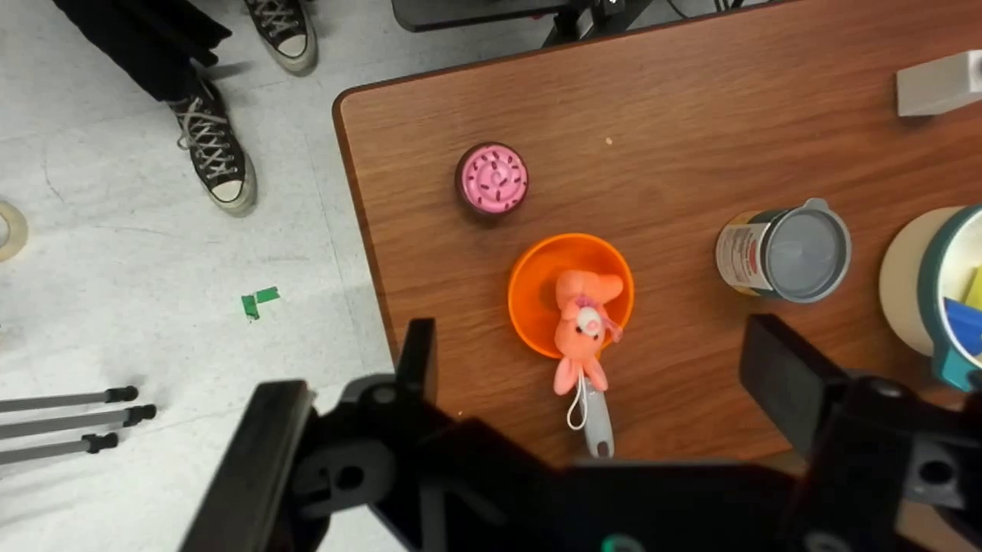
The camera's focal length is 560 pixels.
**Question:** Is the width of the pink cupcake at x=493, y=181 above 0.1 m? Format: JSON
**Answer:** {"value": false}

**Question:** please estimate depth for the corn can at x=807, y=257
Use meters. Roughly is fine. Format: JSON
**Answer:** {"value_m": 0.38}

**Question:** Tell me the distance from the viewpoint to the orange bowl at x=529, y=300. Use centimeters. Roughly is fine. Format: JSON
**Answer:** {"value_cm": 41}

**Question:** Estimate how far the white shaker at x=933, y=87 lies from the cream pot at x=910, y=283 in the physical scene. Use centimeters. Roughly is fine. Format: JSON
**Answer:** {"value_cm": 15}

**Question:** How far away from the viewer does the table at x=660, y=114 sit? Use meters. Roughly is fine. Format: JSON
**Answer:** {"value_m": 0.42}

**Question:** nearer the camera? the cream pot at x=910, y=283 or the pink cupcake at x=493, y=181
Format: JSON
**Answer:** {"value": "pink cupcake"}

